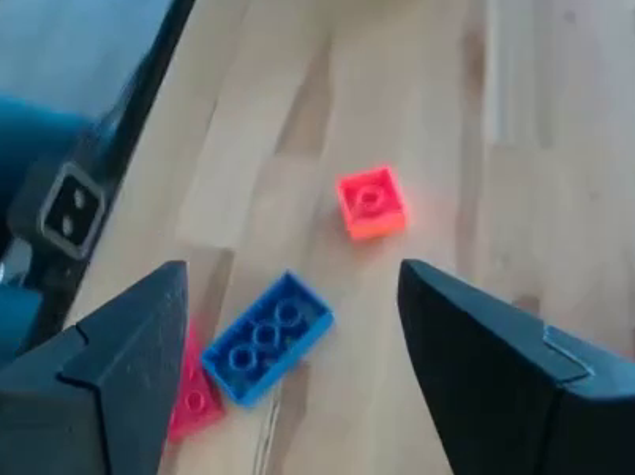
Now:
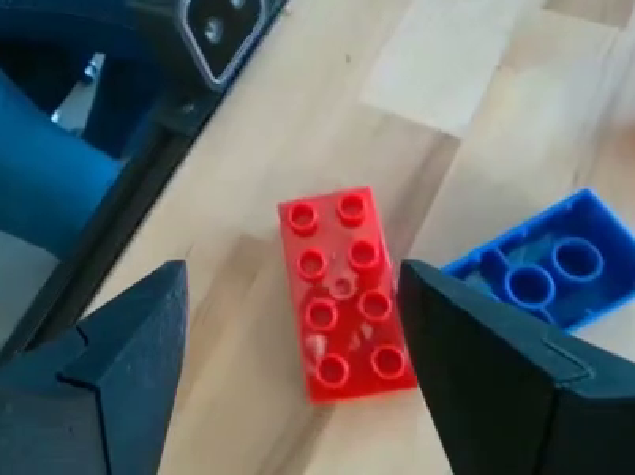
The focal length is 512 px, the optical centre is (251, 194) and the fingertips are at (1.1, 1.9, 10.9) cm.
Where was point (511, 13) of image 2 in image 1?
[257, 158]
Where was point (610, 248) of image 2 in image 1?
[304, 302]
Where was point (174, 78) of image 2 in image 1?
[53, 256]
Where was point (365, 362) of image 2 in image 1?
[183, 402]
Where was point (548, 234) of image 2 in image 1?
[275, 301]
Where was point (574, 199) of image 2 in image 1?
[284, 277]
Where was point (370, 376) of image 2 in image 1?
[186, 412]
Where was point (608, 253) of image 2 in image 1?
[303, 305]
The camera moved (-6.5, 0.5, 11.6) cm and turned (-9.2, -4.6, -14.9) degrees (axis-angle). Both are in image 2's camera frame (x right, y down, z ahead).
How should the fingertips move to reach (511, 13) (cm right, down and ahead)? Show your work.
Match in image 1: (257, 158)
Lens distortion: small
Without the rotation = (257, 158) rotated by (9.2, 4.6, 14.9) degrees = (319, 83)
Parallax in x = 319 - 511 = -192 px
Pixels from centre = 319 - 251 = 68 px
Depth = (focal length * move right - pixels from centre * move ahead) / parallax = (512 * (-6.5) - 68 * 11.6) / (-192) = (-3328 - 788.8) / (-192) = -4116.8 / (-192) = 21.4 cm
Right of the camera = (x - centre x) * depth / focal length = (511 - 251) * 21.4 / 512 = 10.9 cm
Down from the camera = (y - centre y) * depth / focal length = (13 - 194) * 21.4 / 512 = -7.6 cm
Offset = (right, down, depth) - fingertips = (10.9, -7.6, 21.4) - (1.1, 1.9, 10.9) = (9.8, -9.5, 10.5) cm
Would closing now pinch that exact spot? no
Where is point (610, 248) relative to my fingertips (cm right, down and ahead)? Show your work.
Match in image 1: (304, 302)
Lens distortion: small
Without the rotation = (304, 302) rotated by (9.2, 4.6, 14.9) degrees = (325, 235)
Parallax in x = 325 - 610 = -285 px
Pixels from centre = 325 - 251 = 74 px
Depth = (focal length * move right - pixels from centre * move ahead) / parallax = (512 * (-6.5) - 74 * 11.6) / (-285) = (-3328 - 858.4) / (-285) = -4186.4 / (-285) = 14.7 cm
Right of the camera = (x - centre x) * depth / focal length = (610 - 251) * 14.7 / 512 = 10.3 cm
Down from the camera = (y - centre y) * depth / focal length = (248 - 194) * 14.7 / 512 = 1.6 cm
Offset = (right, down, depth) - fingertips = (10.3, 1.6, 14.7) - (1.1, 1.9, 10.9) = (9.2, -0.3, 3.8) cm
Would closing now pinch that exact spot? no
